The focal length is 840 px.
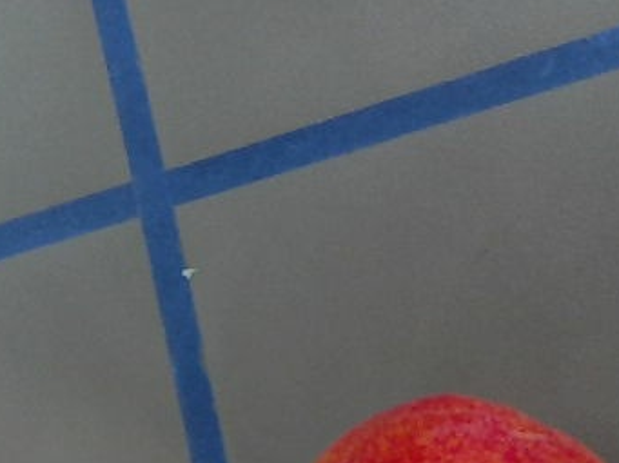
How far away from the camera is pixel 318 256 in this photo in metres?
0.217

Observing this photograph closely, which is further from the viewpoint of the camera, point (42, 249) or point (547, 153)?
point (42, 249)

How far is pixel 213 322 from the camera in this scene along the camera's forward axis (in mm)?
226

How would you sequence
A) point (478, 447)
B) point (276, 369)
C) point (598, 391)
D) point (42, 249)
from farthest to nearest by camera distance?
point (42, 249) > point (276, 369) > point (598, 391) > point (478, 447)

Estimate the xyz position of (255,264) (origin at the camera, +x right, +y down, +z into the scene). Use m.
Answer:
(-0.014, 0.008, 0.222)

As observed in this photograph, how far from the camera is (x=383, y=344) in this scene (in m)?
0.211

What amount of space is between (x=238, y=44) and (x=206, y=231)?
0.167 ft

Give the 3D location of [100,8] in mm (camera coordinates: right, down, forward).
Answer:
(-59, -63, 239)

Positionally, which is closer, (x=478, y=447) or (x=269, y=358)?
(x=478, y=447)

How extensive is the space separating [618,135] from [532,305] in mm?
46

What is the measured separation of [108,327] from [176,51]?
77 millimetres

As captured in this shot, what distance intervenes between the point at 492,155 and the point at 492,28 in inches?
1.26

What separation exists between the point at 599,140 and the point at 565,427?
6.8 cm

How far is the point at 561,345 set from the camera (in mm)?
197

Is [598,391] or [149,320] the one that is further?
[149,320]

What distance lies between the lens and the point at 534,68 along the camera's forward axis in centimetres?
20.0

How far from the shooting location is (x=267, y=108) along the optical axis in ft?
0.729

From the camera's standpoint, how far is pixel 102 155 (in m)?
0.237

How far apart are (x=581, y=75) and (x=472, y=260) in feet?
0.172

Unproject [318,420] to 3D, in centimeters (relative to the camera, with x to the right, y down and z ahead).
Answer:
(0.3, 4.7, 21.6)

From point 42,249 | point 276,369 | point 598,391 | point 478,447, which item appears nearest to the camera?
point 478,447

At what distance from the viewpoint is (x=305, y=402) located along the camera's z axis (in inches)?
8.56

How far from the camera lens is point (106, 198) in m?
0.237
